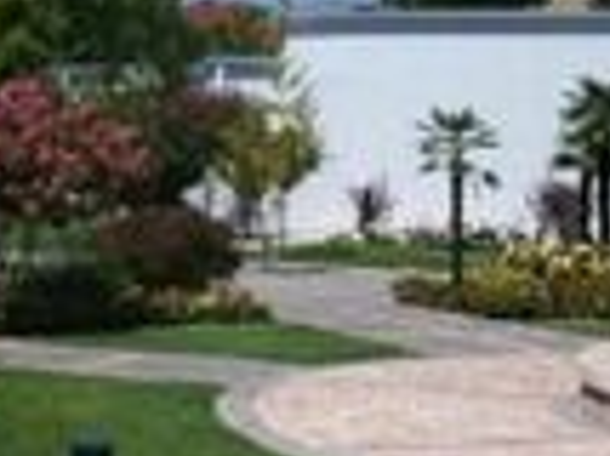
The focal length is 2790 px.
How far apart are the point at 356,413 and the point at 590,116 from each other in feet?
77.7

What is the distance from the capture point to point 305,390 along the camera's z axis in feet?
67.6

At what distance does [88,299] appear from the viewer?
27.2m

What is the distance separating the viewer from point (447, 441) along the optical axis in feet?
57.5

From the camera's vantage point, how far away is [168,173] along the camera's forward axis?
1680 inches

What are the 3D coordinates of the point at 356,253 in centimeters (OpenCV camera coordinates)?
(80, 39, 4297)

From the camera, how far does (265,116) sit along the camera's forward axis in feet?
155

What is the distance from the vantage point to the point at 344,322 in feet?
96.4

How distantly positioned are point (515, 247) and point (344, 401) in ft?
60.4

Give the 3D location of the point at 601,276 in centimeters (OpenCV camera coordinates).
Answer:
(330, 55, 3131)

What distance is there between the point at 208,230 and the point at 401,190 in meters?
17.3

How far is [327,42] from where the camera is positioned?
47536mm

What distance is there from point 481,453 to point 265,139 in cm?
2924

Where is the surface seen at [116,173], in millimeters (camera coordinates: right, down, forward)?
(-1730, -519, 27194)

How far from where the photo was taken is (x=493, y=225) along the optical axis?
46.2 meters

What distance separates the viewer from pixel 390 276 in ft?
125
